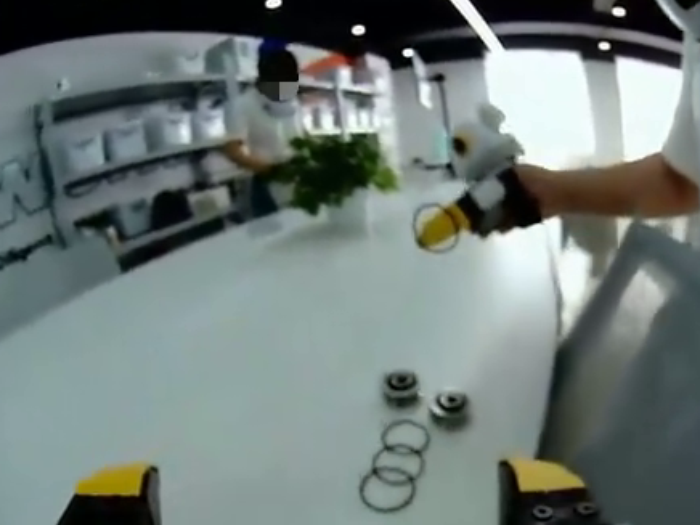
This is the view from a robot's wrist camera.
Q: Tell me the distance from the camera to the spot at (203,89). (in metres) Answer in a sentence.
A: Its depth is about 2.34 m.
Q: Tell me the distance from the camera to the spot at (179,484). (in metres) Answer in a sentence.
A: Its depth is about 0.23 m.
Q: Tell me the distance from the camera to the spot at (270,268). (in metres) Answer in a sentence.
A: Its depth is about 0.78 m.
